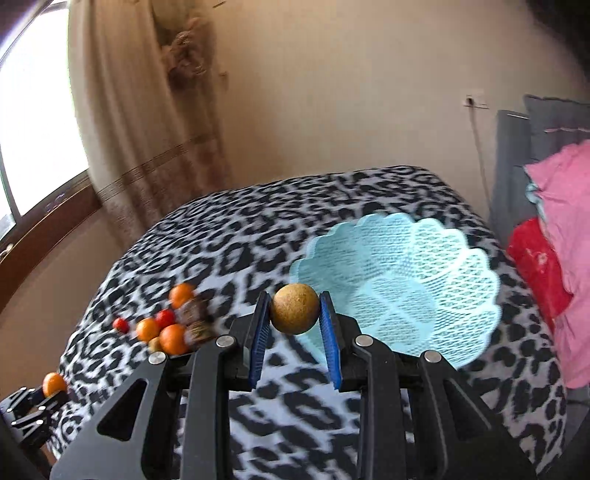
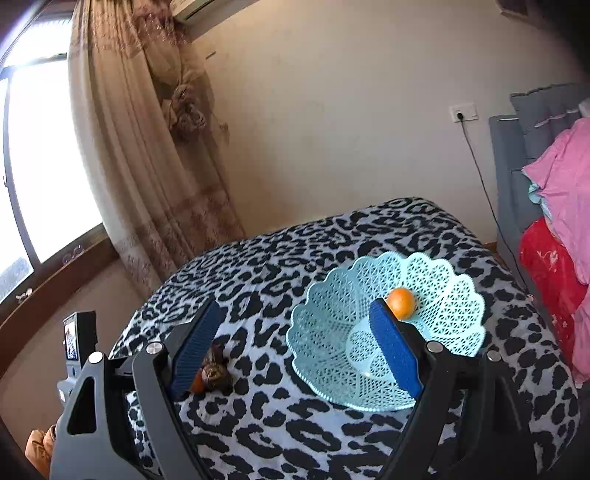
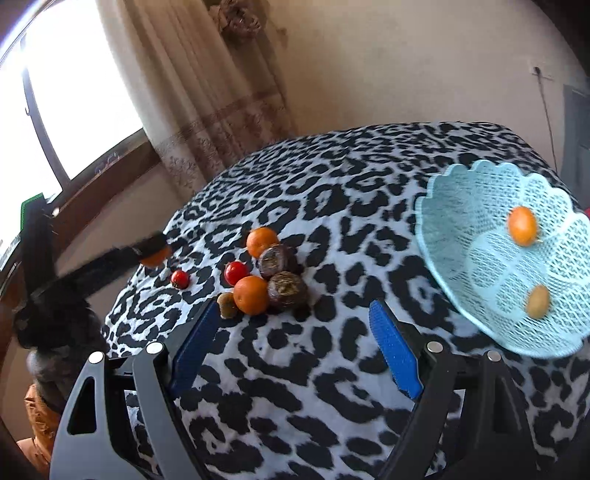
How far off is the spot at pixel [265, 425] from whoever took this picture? 13.4 cm
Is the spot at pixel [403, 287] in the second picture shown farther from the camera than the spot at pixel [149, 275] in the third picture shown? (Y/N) N
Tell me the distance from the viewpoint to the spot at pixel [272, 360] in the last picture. 18.0 cm
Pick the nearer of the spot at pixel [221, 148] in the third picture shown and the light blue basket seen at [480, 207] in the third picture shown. the light blue basket seen at [480, 207] in the third picture shown
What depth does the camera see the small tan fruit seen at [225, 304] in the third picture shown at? 22.3 cm
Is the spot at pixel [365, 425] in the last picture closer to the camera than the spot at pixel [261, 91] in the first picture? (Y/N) Y
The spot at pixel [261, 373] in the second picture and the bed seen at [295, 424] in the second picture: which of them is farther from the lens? the spot at pixel [261, 373] in the second picture
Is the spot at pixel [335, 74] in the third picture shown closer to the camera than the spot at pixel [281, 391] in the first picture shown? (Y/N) N
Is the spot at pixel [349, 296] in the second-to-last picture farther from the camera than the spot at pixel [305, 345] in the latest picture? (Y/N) Y
